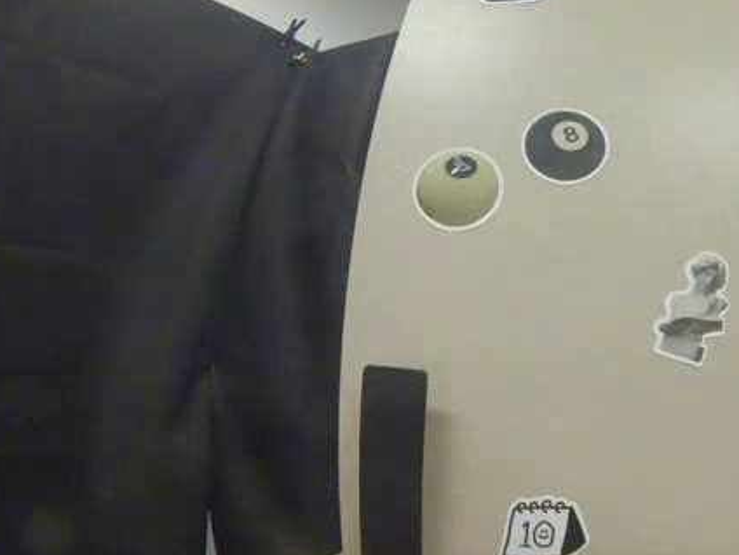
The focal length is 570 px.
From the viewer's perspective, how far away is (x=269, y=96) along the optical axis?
1.10 metres

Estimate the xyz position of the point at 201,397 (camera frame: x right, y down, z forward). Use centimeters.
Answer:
(-30.0, 21.2, 93.6)

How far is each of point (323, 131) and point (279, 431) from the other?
1.910 feet

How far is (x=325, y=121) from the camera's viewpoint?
102.3 cm

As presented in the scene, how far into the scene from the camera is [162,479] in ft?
2.83

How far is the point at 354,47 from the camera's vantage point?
1.04 meters

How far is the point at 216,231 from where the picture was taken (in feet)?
3.26

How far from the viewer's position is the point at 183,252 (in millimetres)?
958

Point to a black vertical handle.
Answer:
[394,472]

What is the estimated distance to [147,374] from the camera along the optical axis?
0.89 meters

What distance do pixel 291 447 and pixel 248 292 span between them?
0.29 meters

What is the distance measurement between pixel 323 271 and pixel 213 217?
0.24 m

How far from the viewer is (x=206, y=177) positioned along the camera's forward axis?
3.278ft

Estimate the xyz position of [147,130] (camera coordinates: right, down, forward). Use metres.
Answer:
(-0.414, -0.293, 0.921)
